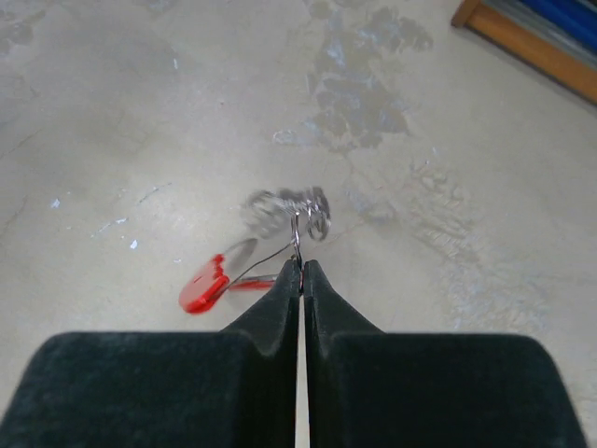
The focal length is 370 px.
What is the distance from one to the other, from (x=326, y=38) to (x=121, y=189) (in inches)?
8.60

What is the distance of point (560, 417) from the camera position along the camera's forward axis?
30 millimetres

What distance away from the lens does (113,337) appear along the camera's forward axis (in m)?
0.035

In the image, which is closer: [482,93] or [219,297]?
[219,297]

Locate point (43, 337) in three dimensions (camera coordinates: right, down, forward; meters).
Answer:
(-0.202, 0.084, 0.280)

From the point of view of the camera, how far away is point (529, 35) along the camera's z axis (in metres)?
0.312

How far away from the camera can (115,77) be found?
12.10 inches

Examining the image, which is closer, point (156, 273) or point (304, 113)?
point (156, 273)

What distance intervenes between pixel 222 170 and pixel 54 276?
156 mm

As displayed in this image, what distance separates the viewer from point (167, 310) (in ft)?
0.944

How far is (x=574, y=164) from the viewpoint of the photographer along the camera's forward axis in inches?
12.70

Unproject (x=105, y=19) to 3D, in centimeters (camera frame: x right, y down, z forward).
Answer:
(-17.2, -18.1, 31.3)

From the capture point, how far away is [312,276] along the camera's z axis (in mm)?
121

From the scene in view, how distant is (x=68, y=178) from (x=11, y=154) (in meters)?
0.051

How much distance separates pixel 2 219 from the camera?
0.288m

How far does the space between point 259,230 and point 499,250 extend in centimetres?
20.3

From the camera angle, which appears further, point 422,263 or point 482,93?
point 482,93

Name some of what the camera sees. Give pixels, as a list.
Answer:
- keyring [213,280]
